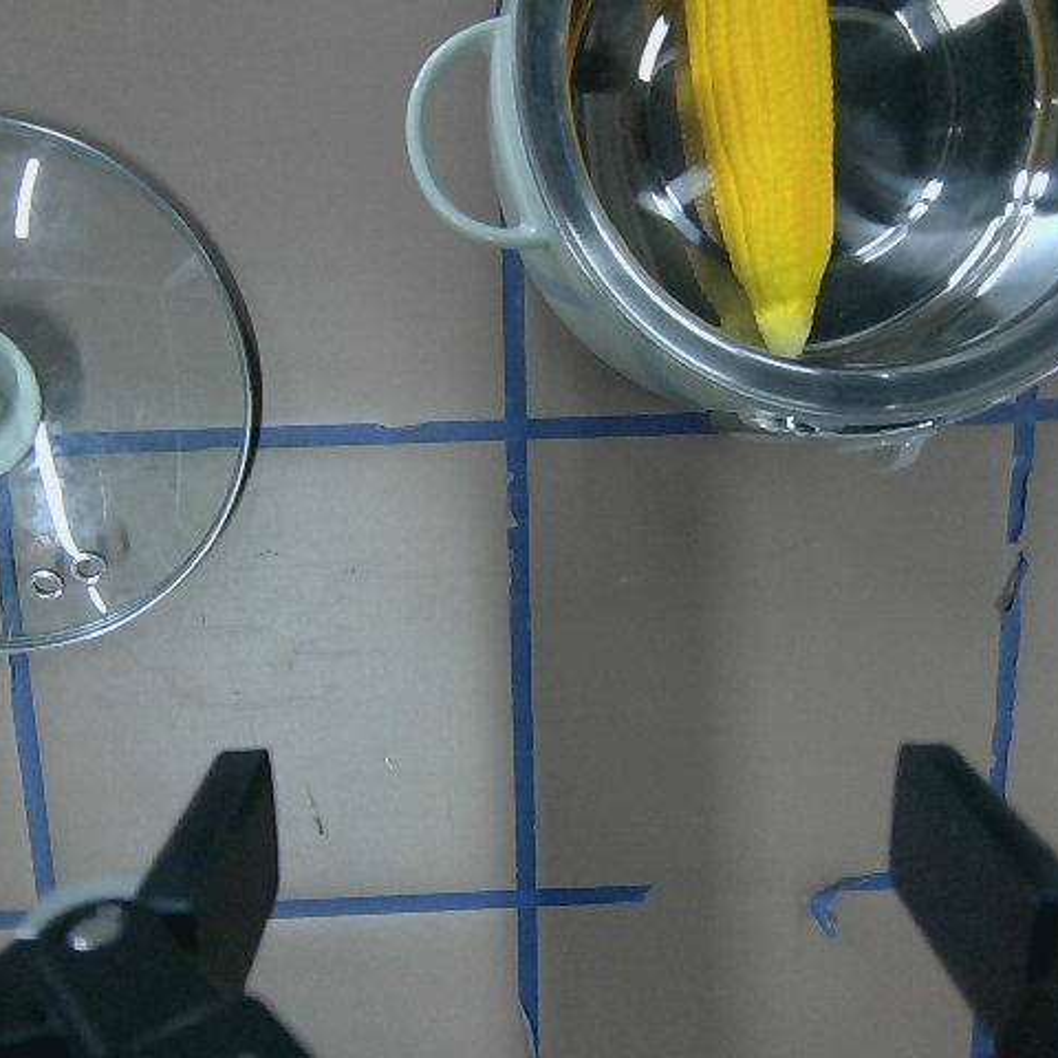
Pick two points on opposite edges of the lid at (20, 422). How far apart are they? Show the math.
Physical size ≈ 23.7 cm
Edges: (20, 124), (20, 649)
Size in pixels = 649 − 124 = 525 px
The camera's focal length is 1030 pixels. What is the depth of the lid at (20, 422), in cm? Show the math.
Distance = focal length × physical size ÷ size in pixels = 1030 × 23.7 ÷ 525 = 46.5 cm
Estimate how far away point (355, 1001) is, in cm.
53.0
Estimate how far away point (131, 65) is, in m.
0.445
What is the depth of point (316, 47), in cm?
44.7
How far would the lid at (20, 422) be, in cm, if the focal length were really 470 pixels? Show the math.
Distance = focal length × physical size ÷ size in pixels = 470 × 23.7 ÷ 525 = 21.2 cm
